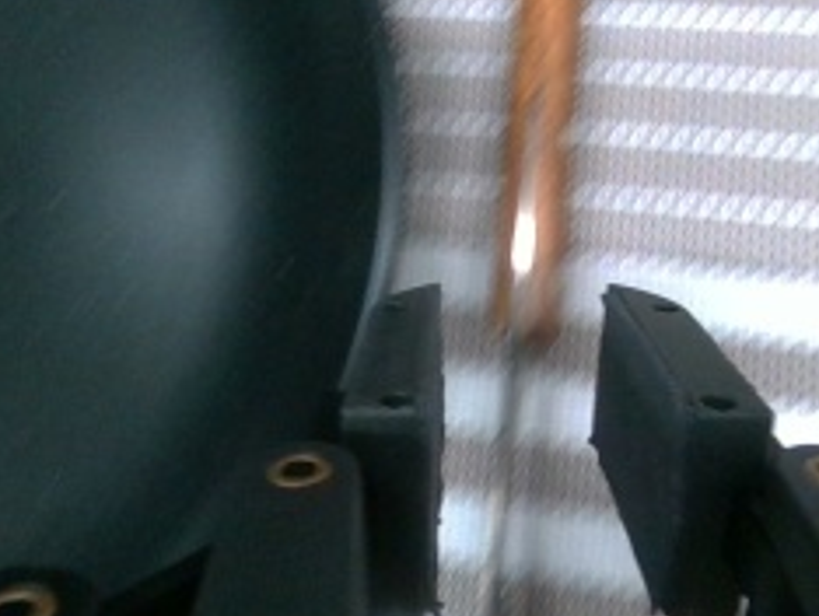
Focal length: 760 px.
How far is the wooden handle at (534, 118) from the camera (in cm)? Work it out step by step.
Actual size ≈ 1.1 cm
Endpoints: (511, 116), (567, 121)
Size in pixels = √((567 - 511)² + (121 - 116)²) = 56 px
Depth = focal length × actual size / size in pixels = 760 × 1.1 / 56 = 14.9 cm
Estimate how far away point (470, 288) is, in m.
0.14
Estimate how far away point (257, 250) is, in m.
0.14
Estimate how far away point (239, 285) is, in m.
0.14
